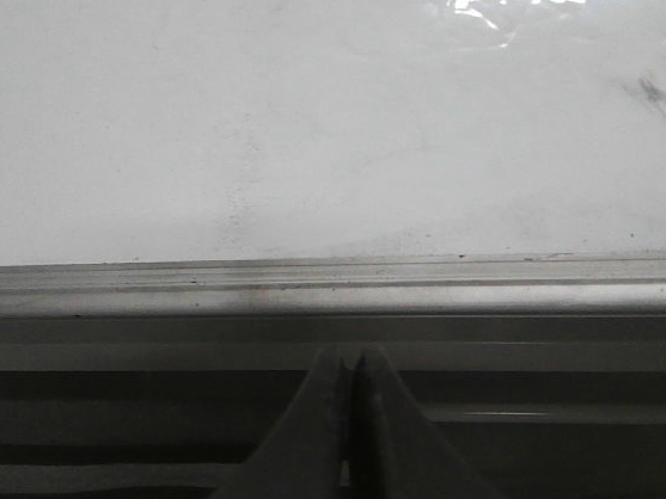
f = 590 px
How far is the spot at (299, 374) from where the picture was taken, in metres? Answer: The estimated depth of the spot at (299, 374) from the camera is 0.238 m.
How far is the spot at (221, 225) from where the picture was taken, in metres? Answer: The estimated depth of the spot at (221, 225) from the camera is 0.226 m.
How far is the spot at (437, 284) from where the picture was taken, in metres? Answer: The estimated depth of the spot at (437, 284) from the camera is 0.208 m.
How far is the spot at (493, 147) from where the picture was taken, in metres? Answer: The estimated depth of the spot at (493, 147) from the camera is 0.212 m.
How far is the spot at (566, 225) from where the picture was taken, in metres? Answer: The estimated depth of the spot at (566, 225) from the camera is 0.207 m.
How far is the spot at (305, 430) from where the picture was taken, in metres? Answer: The estimated depth of the spot at (305, 430) from the camera is 0.082 m.
